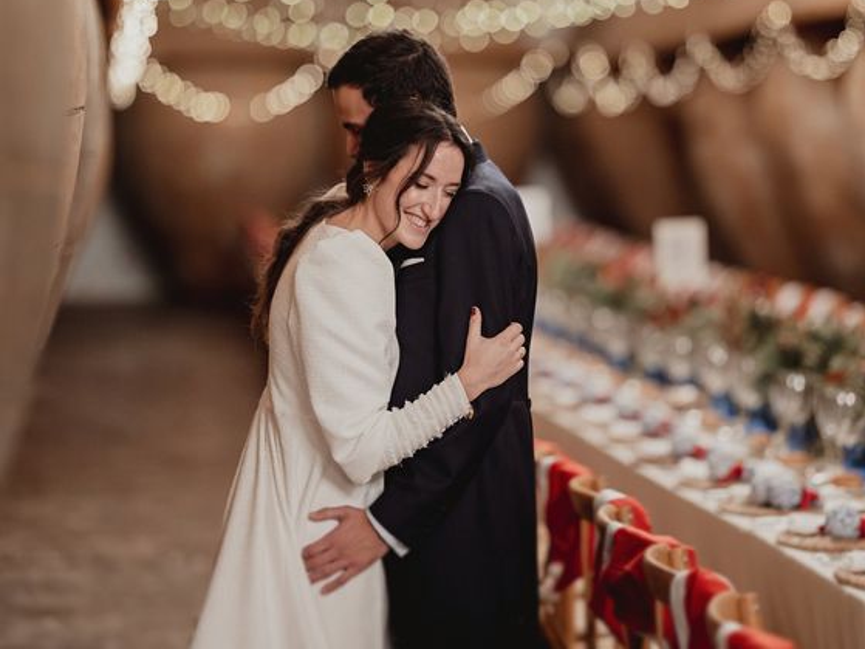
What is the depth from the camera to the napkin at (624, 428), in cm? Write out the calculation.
Edges: (607, 429), (642, 432)
Real size across the line of sight ≈ 11.7 cm
Size in pixels = √((642 - 607)² + (432 - 429)²) = 35 px
Focal length ≈ 1490 px
Distance = focal length × real size / size in pixels = 1490 × 11.7 / 35 = 498.1 cm
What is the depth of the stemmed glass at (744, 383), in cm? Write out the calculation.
Edges: (744, 353), (748, 413)
Real size across the line of sight ≈ 21.0 cm
Size in pixels = √((748 - 744)² + (413 - 353)²) = 60 px
Distance = focal length × real size / size in pixels = 1490 × 21.0 / 60 = 521.5 cm
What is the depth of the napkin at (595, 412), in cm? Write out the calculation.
Edges: (578, 414), (616, 414)
Real size across the line of sight ≈ 13.7 cm
Size in pixels = 616 - 578 = 38 px
Distance = focal length × real size / size in pixels = 1490 × 13.7 / 38 = 537.2 cm
